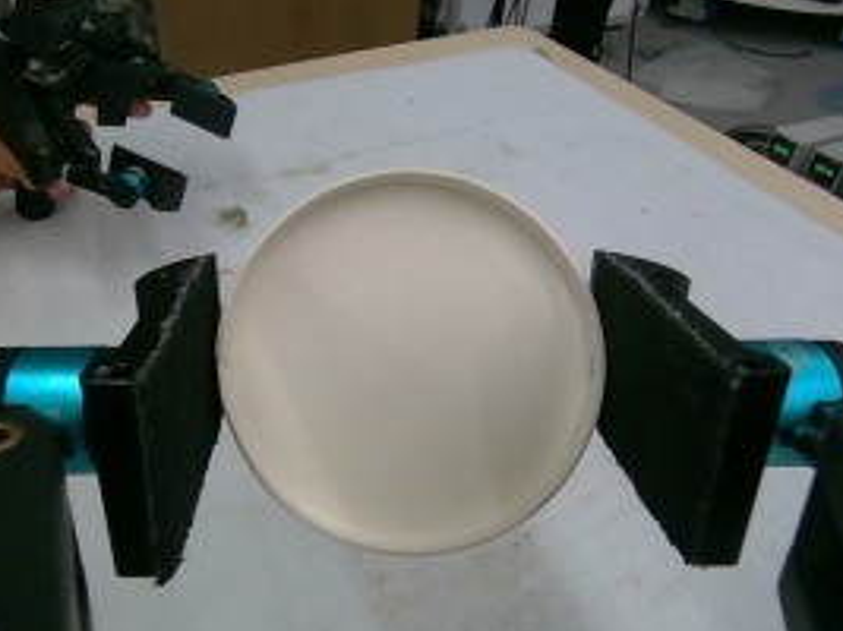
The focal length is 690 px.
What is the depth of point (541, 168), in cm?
47.6
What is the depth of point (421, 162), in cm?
48.6
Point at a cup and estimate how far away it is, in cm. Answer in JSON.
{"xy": [408, 358], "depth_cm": 9.7}
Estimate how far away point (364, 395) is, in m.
0.097
